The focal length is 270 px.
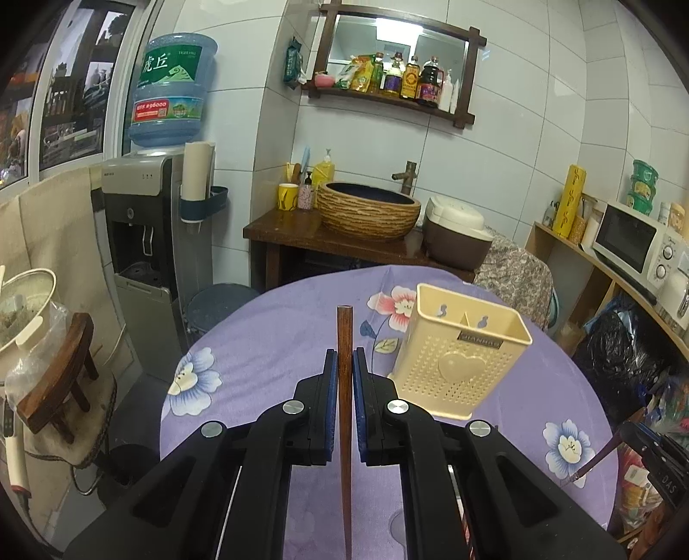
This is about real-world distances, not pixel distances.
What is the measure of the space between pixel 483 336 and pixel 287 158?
3.610ft

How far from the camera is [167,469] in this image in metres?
0.044

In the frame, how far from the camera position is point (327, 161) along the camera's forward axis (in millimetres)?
1054

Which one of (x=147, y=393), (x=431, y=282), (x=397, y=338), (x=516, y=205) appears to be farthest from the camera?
(x=516, y=205)

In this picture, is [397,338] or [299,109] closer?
[397,338]

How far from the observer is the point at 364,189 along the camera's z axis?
42.13 inches

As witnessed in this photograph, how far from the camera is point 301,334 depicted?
1.358ft

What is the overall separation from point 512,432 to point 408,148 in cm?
112.4

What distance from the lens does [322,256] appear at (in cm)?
115.4

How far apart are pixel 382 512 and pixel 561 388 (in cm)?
43.2

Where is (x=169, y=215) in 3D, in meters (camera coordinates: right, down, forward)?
(-0.500, -0.210, 0.613)

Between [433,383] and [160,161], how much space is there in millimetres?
771

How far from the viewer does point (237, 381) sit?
1.031ft

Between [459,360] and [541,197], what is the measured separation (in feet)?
4.282

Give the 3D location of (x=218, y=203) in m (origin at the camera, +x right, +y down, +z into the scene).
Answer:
(-0.394, -0.268, 0.729)

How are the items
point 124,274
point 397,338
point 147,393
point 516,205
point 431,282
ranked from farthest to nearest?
point 516,205, point 147,393, point 124,274, point 431,282, point 397,338

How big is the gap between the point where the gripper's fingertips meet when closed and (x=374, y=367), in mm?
267

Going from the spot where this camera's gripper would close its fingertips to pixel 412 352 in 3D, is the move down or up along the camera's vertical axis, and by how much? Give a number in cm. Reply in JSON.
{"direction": "down", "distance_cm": 3.4}

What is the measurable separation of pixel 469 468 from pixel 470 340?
217 millimetres

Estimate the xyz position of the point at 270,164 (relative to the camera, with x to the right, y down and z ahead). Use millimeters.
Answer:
(-284, -471, 897)

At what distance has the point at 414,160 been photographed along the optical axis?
3.483 ft

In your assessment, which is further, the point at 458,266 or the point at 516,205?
the point at 516,205

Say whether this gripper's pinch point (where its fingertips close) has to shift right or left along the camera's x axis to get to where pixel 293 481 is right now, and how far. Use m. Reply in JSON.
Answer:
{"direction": "left", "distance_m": 0.053}

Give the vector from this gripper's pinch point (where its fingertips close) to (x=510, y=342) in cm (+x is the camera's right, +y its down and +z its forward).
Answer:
(17.5, 2.2, 10.7)

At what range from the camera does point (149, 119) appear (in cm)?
47.7

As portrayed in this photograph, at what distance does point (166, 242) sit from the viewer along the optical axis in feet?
2.106
